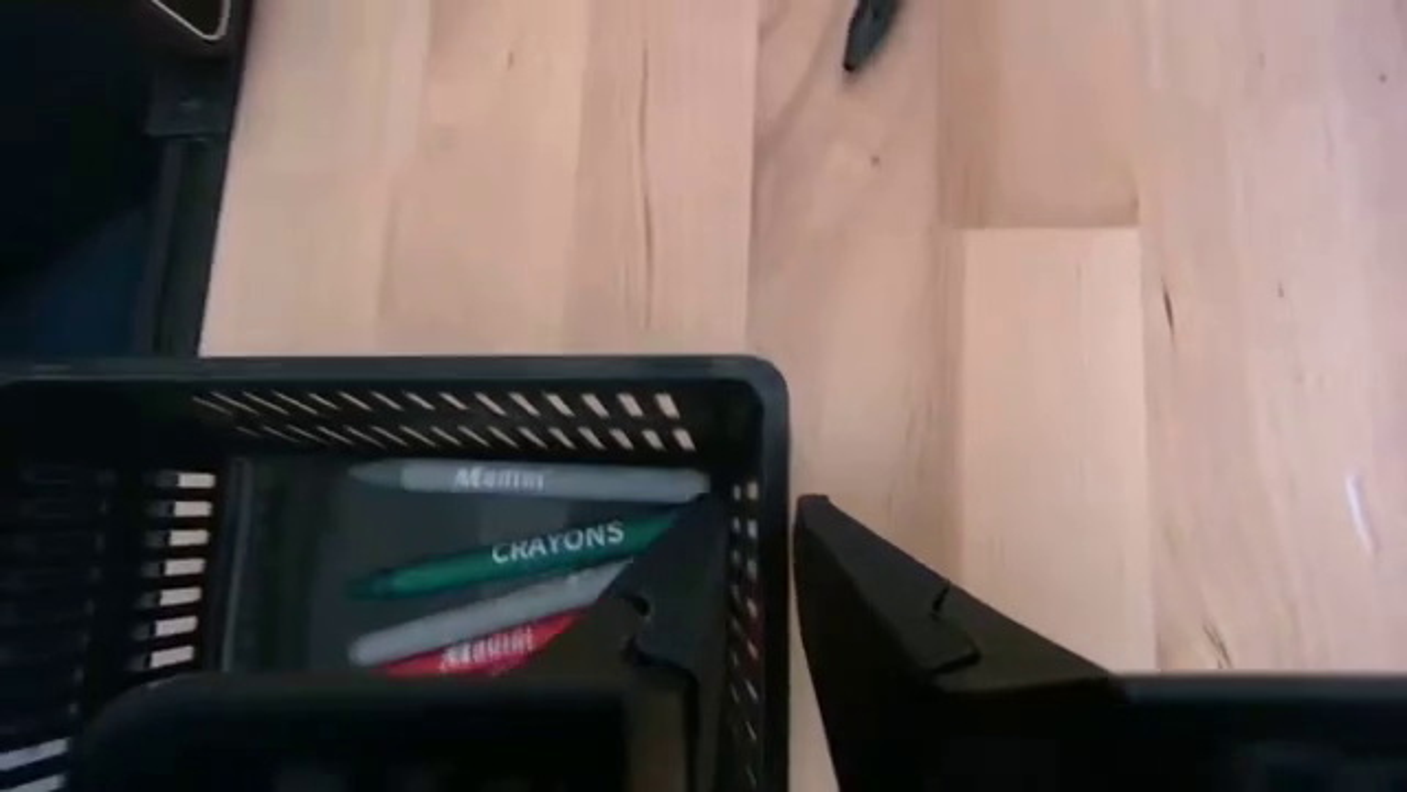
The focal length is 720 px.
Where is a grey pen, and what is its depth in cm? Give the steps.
Pixel: (583, 482)
Edges: (352, 473), (706, 487)
Size in pixels = √((706 − 352)² + (487 − 473)²) = 354 px
Real size ≈ 8.8 cm
Distance from the camera = focal length × real size / size in pixels = 720 × 8.8 / 354 = 17.9 cm
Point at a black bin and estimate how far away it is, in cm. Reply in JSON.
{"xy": [135, 438], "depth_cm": 15.6}
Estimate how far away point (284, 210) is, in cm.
19.5
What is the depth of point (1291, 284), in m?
0.16
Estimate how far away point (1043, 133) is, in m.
0.17
